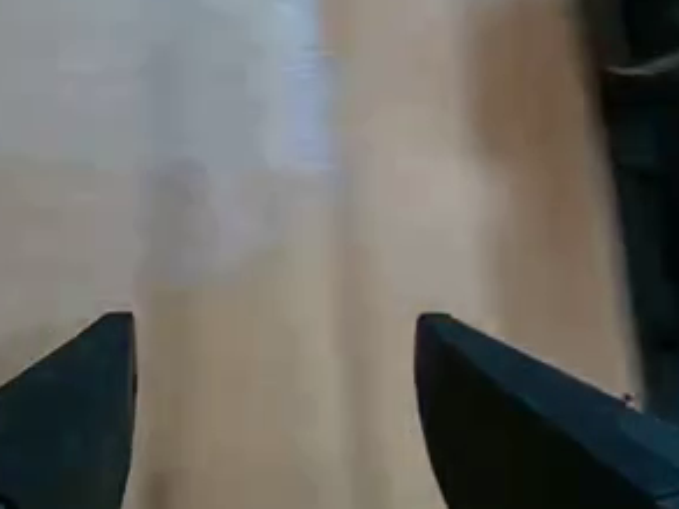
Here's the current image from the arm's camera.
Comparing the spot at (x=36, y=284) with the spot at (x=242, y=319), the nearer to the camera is the spot at (x=36, y=284).
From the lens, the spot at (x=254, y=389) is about fifteen centimetres away.
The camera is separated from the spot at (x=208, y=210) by fifteen centimetres.
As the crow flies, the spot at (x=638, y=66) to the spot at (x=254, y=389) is fourteen centimetres.
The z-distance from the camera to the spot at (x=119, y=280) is fourteen centimetres.
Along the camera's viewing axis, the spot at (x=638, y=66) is twenty-two centimetres out.
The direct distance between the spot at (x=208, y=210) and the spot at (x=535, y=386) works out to eight centimetres.
